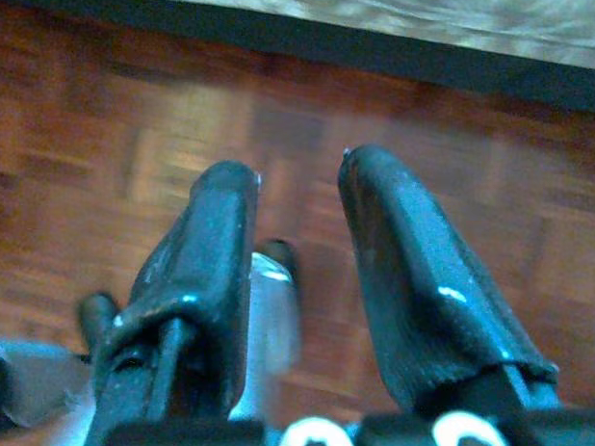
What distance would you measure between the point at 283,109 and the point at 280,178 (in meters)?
0.12

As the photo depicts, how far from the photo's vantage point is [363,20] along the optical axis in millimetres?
505

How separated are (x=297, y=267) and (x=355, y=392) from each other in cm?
26.8

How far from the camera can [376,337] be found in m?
0.07

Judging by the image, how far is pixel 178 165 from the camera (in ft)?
2.25

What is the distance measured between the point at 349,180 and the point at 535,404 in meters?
0.06

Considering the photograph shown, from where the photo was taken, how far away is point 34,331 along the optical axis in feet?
2.29

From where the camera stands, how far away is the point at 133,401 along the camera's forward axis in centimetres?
6.1

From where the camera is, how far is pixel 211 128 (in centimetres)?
68.2

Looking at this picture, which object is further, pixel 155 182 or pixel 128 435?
pixel 155 182

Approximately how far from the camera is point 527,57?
0.53 meters

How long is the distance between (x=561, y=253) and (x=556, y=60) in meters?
0.38

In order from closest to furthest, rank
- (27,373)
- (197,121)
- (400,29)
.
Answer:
(27,373) < (400,29) < (197,121)

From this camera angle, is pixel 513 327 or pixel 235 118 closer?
pixel 513 327

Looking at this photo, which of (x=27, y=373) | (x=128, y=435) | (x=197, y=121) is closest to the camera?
(x=128, y=435)

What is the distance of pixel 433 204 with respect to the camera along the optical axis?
2.77 inches

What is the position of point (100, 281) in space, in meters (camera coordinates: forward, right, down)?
(0.695, -0.356, 0.106)

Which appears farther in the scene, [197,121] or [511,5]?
[197,121]

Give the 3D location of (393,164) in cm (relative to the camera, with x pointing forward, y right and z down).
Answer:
(8.1, 2.0, -1.2)

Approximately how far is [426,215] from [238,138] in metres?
0.65

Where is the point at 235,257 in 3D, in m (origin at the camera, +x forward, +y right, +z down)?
(0.063, -0.010, 0.006)

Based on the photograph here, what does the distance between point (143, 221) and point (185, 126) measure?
18.5 cm

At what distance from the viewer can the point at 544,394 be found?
0.206 ft
